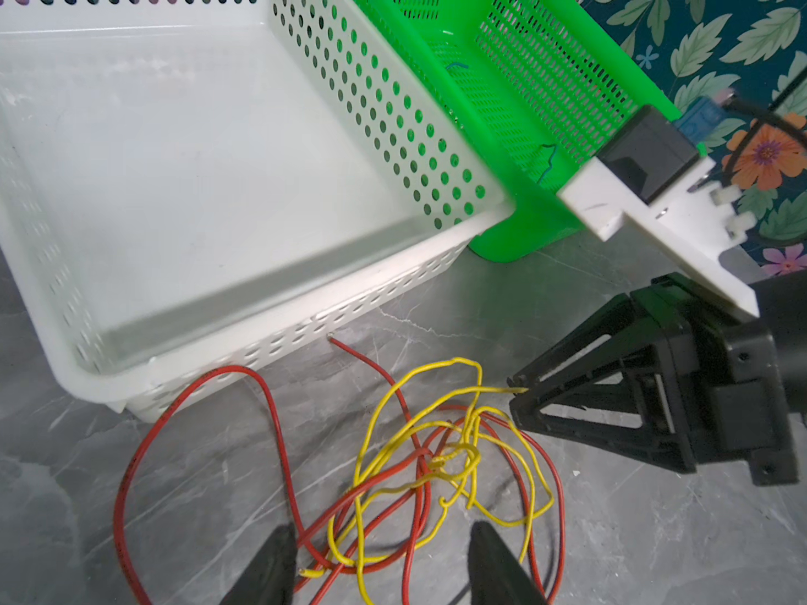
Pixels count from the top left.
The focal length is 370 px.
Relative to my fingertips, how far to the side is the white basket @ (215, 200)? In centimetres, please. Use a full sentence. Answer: The off-center distance of the white basket @ (215, 200) from the gripper centerline is 12.8 cm to the left.
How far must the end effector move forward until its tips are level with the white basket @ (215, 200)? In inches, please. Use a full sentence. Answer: Looking down the gripper's axis, the fingertips are behind the white basket @ (215, 200) by 8.6 in.
